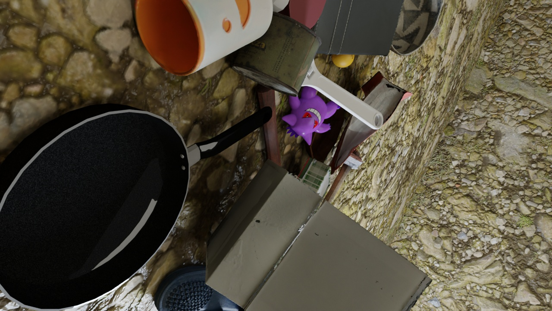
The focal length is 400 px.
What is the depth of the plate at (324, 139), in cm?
79.5
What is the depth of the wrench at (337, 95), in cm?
65.4
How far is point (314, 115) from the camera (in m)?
0.639
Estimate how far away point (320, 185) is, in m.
0.714
